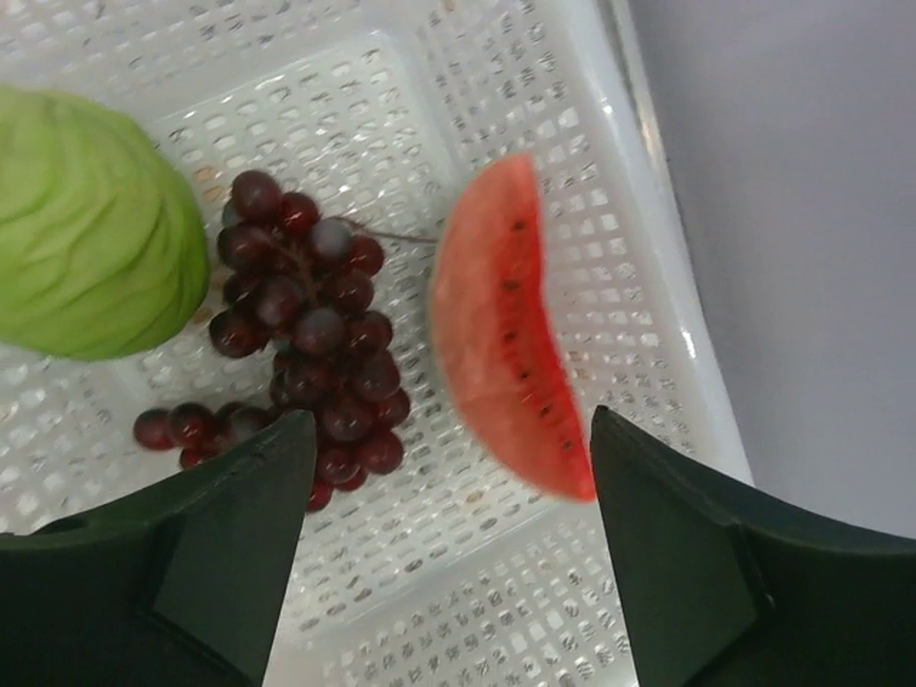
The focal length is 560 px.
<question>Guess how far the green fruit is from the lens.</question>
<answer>0.17 m</answer>
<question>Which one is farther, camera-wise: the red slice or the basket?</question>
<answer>the basket</answer>
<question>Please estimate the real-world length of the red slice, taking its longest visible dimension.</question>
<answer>0.14 m</answer>
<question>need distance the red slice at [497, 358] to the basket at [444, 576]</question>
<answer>0.14 m</answer>
